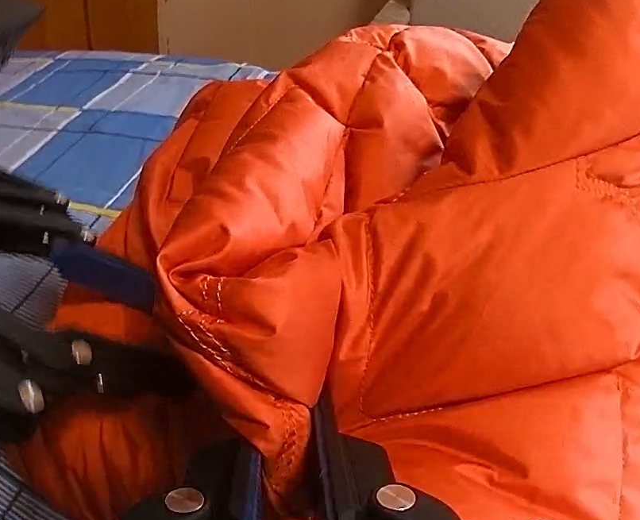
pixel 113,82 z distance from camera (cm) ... 53.2
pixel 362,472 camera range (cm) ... 9.1
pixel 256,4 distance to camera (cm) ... 149.5
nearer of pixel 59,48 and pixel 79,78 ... pixel 79,78
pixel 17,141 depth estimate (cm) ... 42.3
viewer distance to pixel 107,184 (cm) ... 37.0
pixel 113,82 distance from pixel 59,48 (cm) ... 93.6
